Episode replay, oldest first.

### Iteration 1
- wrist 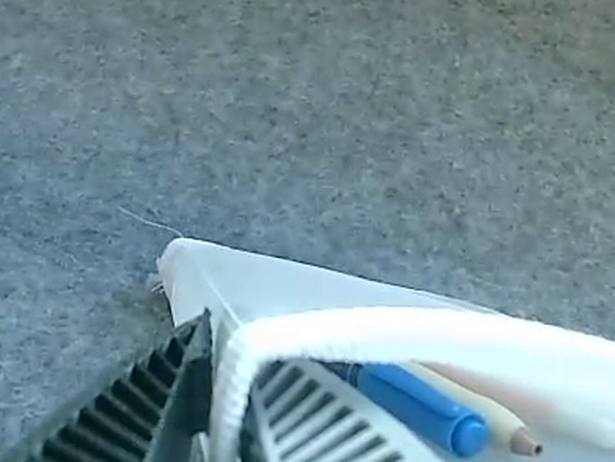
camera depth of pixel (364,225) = 35.0 centimeters.
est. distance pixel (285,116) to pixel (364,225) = 7.0 centimeters.
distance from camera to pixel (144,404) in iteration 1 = 10.9 centimeters.

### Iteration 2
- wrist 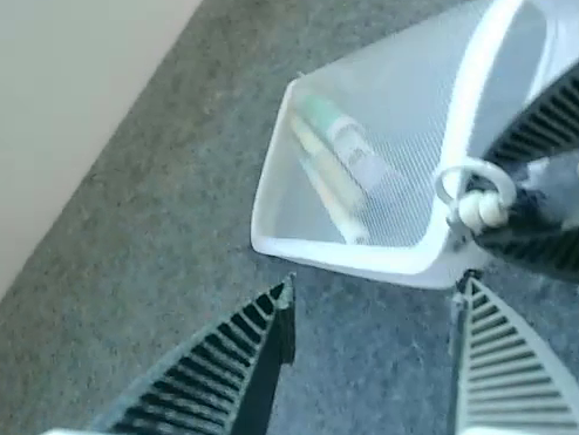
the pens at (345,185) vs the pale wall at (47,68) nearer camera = The pens.
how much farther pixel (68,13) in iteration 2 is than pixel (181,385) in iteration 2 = 34.0 centimeters.
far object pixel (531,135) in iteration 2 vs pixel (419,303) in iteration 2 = Pixel (419,303) in iteration 2.
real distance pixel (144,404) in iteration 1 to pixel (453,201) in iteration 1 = 27.8 centimeters.
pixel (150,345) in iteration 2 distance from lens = 40.3 centimeters.
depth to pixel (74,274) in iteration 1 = 30.9 centimeters.
